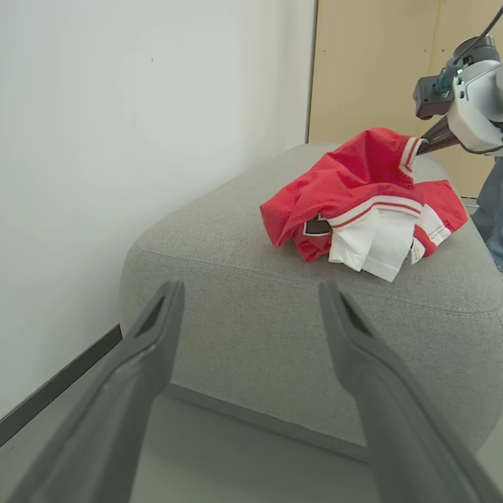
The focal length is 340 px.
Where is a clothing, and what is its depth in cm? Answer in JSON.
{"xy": [353, 210], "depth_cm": 39.1}
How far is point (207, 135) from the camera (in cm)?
100.6
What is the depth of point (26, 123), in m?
0.536
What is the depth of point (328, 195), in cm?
38.8
